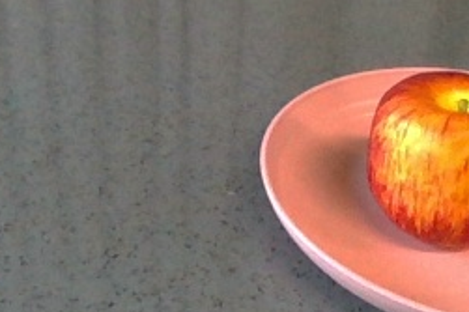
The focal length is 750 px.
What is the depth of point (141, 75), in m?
0.48
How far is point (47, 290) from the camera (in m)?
0.31
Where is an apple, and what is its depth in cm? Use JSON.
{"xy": [451, 146], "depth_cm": 29.1}
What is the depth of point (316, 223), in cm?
33.3
